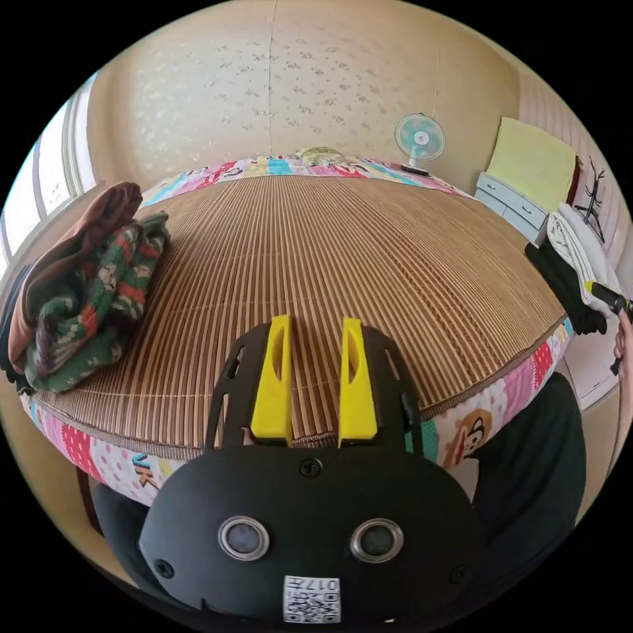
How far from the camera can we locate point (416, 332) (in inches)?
7.25

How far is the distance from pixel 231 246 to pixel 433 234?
16.66 inches

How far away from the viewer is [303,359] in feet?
0.528

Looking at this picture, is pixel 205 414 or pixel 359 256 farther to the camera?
pixel 359 256

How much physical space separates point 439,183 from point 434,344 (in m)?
1.411

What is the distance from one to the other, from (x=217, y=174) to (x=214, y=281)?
40.07 inches

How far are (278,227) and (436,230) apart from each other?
37.4 cm

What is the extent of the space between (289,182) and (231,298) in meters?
0.581

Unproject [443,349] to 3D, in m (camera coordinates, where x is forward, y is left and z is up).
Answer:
(0.172, -0.133, -0.029)

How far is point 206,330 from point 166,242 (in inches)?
10.17

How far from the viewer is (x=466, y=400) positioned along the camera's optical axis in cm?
14.0

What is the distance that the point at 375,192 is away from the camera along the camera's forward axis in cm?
52.4

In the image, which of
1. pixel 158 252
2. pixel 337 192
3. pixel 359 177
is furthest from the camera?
pixel 359 177

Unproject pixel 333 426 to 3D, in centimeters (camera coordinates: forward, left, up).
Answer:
(12.5, -1.1, -7.6)

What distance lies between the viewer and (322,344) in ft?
0.560

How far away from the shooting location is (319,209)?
38.1 centimetres

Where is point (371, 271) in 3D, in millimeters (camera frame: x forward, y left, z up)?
(244, -71, 70)

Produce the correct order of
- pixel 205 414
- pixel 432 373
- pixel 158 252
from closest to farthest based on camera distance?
pixel 205 414, pixel 432 373, pixel 158 252

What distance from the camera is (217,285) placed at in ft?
0.693

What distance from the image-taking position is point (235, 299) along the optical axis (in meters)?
0.198

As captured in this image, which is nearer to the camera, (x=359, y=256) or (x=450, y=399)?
(x=450, y=399)

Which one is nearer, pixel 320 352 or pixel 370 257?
pixel 320 352

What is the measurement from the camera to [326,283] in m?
0.223
